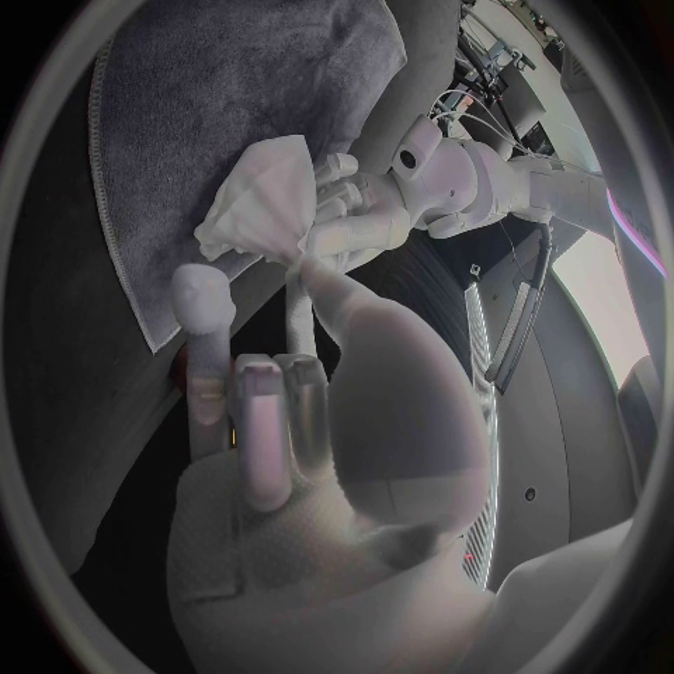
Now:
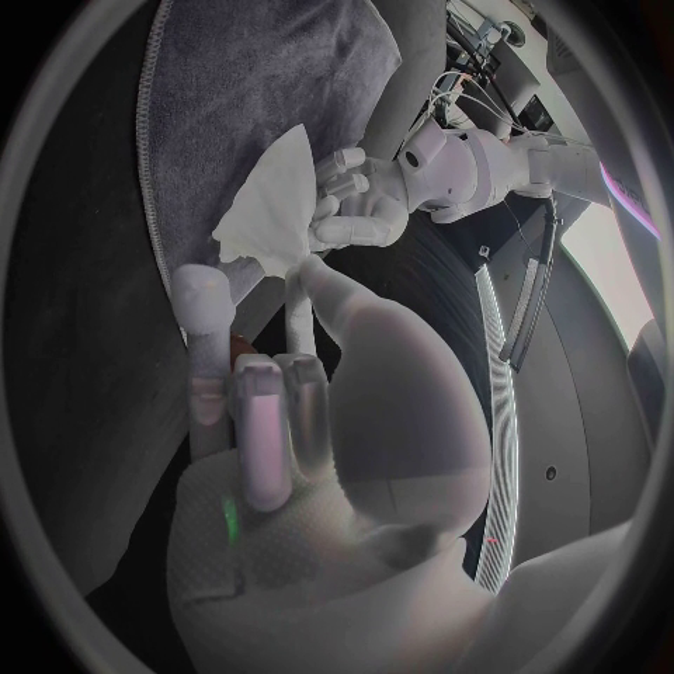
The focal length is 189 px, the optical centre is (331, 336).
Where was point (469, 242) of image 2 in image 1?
[460, 259]
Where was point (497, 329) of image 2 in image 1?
[484, 349]
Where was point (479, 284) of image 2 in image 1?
[468, 302]
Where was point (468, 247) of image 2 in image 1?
[459, 265]
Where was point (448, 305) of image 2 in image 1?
[436, 320]
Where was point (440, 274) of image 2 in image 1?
[429, 288]
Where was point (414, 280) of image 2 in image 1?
[404, 291]
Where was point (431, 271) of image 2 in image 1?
[421, 285]
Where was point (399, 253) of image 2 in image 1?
[390, 262]
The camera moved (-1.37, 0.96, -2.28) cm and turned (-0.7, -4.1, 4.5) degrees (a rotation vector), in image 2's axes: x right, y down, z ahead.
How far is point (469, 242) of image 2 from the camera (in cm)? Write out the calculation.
In image 1: (460, 259)
Lens distortion: too large to triangulate
Depth by eye ≈ 203.1 cm
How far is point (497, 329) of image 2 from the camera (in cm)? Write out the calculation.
In image 1: (484, 349)
Lens distortion: too large to triangulate
Depth by eye ≈ 155.7 cm
